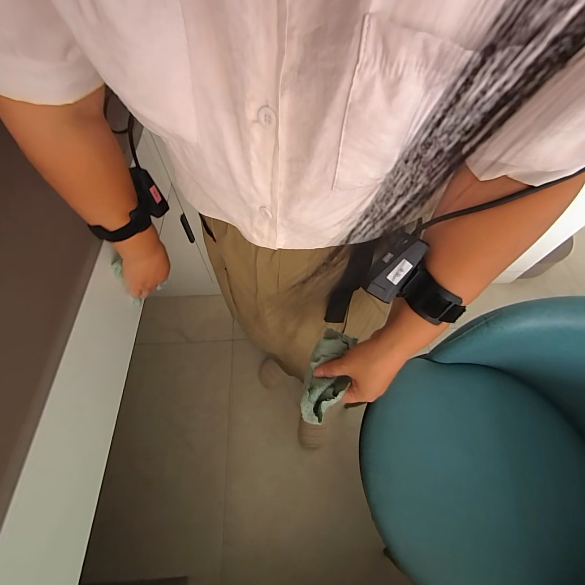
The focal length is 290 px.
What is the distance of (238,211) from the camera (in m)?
0.265

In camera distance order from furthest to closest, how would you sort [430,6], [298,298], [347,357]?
1. [298,298]
2. [347,357]
3. [430,6]

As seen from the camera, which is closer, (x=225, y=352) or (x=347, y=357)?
(x=347, y=357)

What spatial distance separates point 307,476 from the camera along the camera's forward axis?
3.141 feet

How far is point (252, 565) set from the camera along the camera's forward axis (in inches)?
32.67

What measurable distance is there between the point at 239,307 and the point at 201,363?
69.6 cm

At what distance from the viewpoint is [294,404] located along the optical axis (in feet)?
3.463

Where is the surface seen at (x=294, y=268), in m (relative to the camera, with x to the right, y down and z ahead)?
(0.003, -0.031, 0.365)

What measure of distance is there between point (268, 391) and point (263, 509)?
1.182 feet

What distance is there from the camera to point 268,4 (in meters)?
0.139

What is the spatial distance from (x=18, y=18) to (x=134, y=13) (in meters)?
0.094

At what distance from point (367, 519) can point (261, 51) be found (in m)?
1.103

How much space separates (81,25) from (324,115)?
13.3 cm

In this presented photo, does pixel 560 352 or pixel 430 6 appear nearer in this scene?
pixel 430 6

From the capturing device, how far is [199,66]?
16.8 cm

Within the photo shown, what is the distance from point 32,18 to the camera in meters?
0.171

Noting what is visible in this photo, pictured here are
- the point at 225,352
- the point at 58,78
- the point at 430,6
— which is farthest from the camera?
the point at 225,352

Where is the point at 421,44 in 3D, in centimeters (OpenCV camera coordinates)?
(5.6, -10.8, 12.5)

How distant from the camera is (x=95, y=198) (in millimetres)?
321

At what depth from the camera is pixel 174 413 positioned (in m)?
1.066

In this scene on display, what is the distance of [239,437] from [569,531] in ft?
2.820

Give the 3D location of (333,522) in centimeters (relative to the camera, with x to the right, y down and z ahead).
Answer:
(12.8, 70.8, 88.2)
